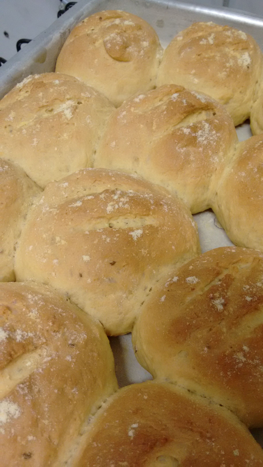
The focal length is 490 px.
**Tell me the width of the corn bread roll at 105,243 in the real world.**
About 10.0 cm across.

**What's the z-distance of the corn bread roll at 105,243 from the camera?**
Approximately 26.3 cm.

